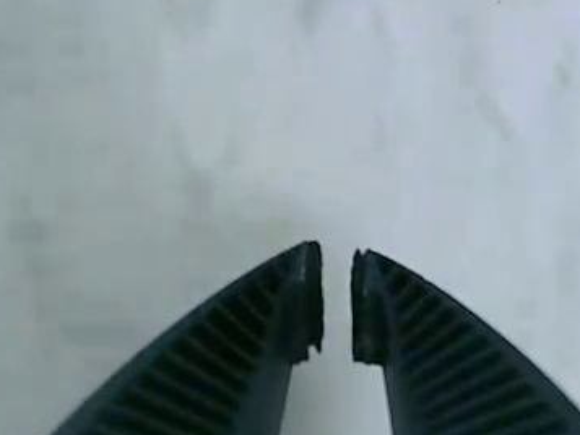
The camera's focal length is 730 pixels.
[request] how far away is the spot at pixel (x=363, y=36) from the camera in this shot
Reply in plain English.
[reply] Close to 18.9 cm.
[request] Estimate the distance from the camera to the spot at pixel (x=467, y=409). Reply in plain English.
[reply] Close to 9.6 cm.
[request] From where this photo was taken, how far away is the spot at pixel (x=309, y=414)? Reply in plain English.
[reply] Roughly 17.6 cm.
